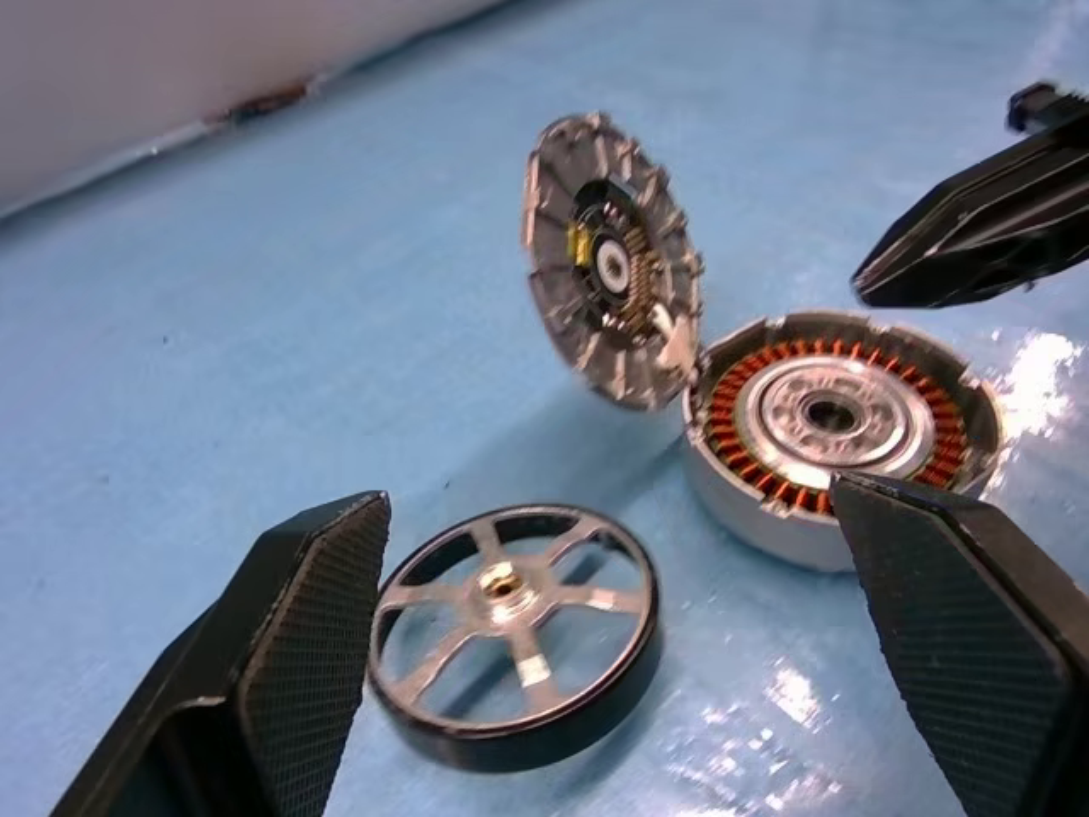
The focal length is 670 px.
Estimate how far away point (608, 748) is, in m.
0.187
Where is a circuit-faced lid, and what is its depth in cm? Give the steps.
Location: (615, 279)
Opposite edges: (558, 120), (663, 404)
Apparent size = √((663 - 558)² + (404 - 120)²) = 303 px
Actual size ≈ 9.1 cm
Depth = focal length × actual size / apparent size = 670 × 9.1 / 303 = 20.1 cm
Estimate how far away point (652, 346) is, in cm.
21.9
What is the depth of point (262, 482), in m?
0.265
